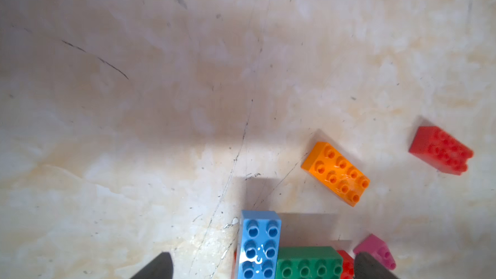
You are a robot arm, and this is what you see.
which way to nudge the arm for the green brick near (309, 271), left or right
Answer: right
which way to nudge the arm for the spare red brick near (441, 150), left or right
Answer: right
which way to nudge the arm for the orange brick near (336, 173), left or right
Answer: right
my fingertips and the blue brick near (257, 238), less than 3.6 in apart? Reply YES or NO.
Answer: YES
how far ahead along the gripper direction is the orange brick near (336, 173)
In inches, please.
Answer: 3.6 in
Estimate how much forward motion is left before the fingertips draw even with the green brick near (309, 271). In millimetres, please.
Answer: 40 mm
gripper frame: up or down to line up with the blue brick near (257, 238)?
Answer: down
